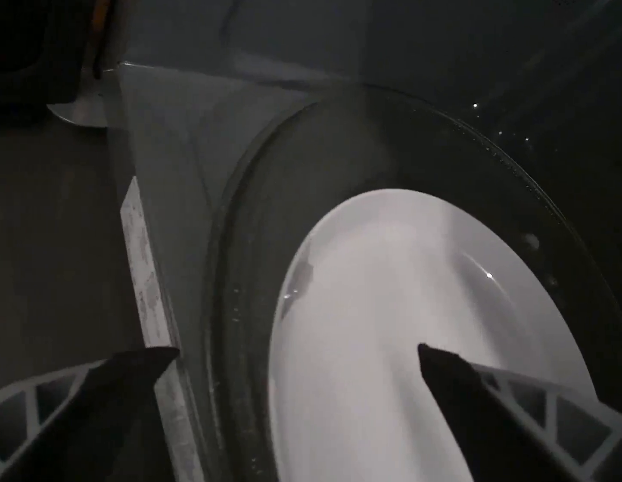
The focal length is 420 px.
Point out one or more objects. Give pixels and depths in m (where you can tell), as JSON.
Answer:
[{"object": "glass turntable", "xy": [241, 243]}, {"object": "white plate", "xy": [389, 363], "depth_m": 0.175}]

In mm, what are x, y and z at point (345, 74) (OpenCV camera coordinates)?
(20, -97, 240)

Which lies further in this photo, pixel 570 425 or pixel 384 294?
pixel 384 294

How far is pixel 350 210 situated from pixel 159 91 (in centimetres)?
10.0

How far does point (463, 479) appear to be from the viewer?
16.4 cm

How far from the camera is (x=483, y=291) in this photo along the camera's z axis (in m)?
0.224

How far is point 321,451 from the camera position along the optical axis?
14.4 cm

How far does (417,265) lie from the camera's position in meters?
0.205

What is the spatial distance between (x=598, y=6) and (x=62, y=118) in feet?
1.104

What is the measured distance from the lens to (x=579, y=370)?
209 mm

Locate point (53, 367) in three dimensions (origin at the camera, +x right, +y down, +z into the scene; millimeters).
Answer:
(-96, 47, 145)

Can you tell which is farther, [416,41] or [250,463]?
[416,41]

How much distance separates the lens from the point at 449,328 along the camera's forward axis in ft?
0.658

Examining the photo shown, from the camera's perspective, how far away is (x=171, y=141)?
0.556ft

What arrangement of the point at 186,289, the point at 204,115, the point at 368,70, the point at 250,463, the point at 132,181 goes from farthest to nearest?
the point at 368,70
the point at 204,115
the point at 132,181
the point at 186,289
the point at 250,463

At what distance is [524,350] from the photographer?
8.35 inches

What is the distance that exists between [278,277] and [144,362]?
63 mm

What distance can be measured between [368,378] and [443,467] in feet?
0.162
